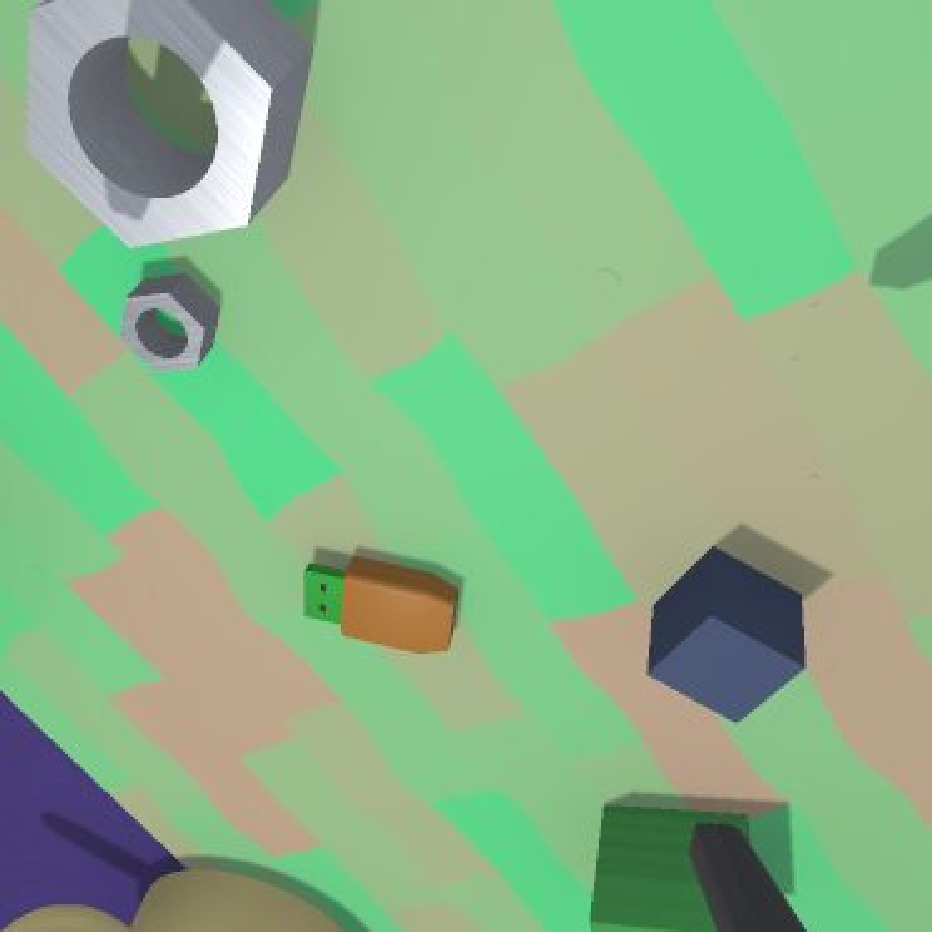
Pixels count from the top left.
**Question:** offset fingertips→the block seen at (652, 888), gripper frame, all three axes
A) left: 8.0 cm, then down: 9.4 cm, then forward: 7.2 cm
B) right: 8.0 cm, then up: 9.4 cm, then forward: 7.2 cm
C) right: 8.0 cm, then down: 9.4 cm, then forward: 7.2 cm
D) left: 8.0 cm, then up: 9.4 cm, then forward: 7.2 cm
**Answer:** C

**Question:** What lateral correction lines the TCP up with the plug?
A) left: 2.0 cm
B) right: 2.0 cm
**Answer:** B

**Question:** How far is the fingertip position from the cube seen at (727, 635)?
A) 10.3 cm
B) 2.2 cm
C) 4.7 cm
D) 22.5 cm
**Answer:** A

**Question:** The nut seen at (161, 339) closer than 6 cm to the fingertips?
A) No
B) Yes
**Answer:** A

**Question:** Robot, is the nut seen at (119, 139) under 6.4 cm from your finger tips?
A) No
B) Yes
**Answer:** A

**Question:** How far away is pixel (126, 154) from the hand's fingertips?
A) 11.2 cm
B) 22.2 cm
**Answer:** A

**Question:** Relative to the TCP, is pixel (519, 592) off to the right?
A) No
B) Yes
**Answer:** B

